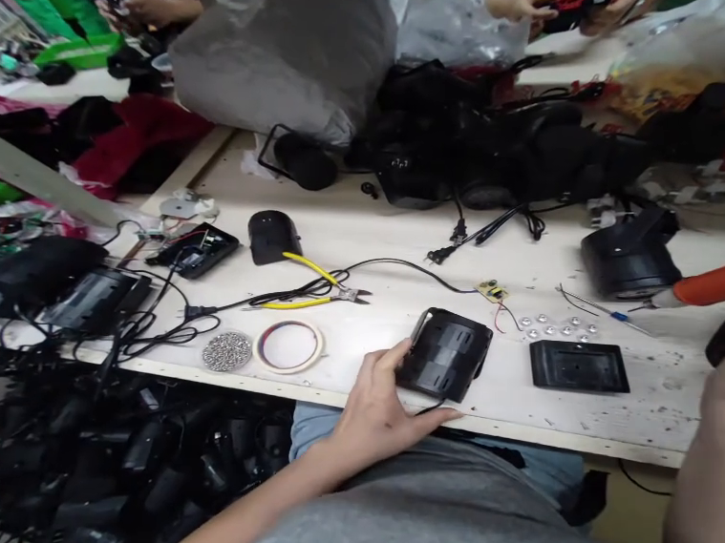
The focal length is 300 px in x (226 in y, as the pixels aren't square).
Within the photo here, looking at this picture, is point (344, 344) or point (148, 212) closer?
point (344, 344)

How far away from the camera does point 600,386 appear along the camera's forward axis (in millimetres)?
301

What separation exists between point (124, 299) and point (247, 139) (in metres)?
0.484

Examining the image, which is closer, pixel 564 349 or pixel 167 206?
pixel 564 349

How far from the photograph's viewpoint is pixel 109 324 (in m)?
0.392

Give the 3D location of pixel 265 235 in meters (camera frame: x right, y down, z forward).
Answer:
(-0.142, -0.069, 0.447)

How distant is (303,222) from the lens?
1.669ft

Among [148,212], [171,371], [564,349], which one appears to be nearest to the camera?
[564,349]

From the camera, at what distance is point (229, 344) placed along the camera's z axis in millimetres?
386

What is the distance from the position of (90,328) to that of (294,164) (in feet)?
1.428

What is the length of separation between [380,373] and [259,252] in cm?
29.1

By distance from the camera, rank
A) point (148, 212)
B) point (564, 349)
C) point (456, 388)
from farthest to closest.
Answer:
point (148, 212), point (564, 349), point (456, 388)

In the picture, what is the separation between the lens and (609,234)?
0.359 m

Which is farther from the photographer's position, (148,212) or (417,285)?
(148,212)

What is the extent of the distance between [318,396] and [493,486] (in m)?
0.205

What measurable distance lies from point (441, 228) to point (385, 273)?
133 mm

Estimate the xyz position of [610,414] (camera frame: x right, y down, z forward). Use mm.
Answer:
(273, 209, 307)

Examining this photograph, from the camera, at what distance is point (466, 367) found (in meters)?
0.292

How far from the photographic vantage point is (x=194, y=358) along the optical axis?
0.378m

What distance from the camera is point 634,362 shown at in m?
0.335

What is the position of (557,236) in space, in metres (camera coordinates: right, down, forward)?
(0.287, -0.066, 0.445)

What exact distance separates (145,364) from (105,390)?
557 millimetres

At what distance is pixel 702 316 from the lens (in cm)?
36.0
